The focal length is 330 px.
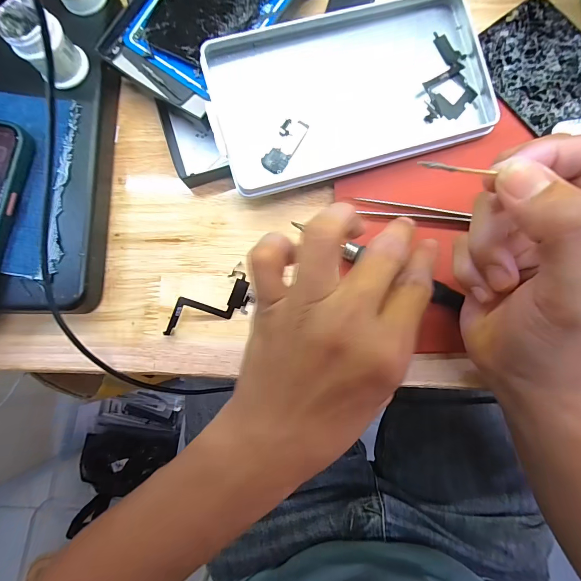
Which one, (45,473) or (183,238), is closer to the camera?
(183,238)

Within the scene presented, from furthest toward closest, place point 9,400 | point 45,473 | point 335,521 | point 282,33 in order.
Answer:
point 45,473 → point 9,400 → point 335,521 → point 282,33

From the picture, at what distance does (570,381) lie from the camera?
5.63 inches

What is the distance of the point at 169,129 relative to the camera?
0.848 feet

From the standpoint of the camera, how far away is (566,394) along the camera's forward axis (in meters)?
0.151

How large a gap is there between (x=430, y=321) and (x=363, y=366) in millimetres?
107

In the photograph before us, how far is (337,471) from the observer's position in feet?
1.317

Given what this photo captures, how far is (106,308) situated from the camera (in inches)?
9.89

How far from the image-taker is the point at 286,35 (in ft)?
0.773

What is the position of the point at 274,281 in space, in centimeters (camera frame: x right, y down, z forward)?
(-0.8, -0.4, 16.0)

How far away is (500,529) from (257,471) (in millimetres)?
302

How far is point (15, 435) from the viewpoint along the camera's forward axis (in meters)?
0.703

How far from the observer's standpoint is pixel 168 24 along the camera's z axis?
0.240m

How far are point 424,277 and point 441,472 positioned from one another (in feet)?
0.933

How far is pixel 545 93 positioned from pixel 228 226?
240 millimetres

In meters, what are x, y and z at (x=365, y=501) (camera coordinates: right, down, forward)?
(0.078, 0.218, 0.337)

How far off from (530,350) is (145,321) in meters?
0.237

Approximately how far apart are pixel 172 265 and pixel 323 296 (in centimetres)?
14.5

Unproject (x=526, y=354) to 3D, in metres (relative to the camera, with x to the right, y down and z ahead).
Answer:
(0.105, 0.029, 0.145)

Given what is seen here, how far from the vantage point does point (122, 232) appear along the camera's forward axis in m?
0.257

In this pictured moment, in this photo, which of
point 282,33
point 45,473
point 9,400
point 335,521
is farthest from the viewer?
point 45,473

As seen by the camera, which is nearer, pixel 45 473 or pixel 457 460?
pixel 457 460

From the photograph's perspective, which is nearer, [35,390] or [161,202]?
[161,202]
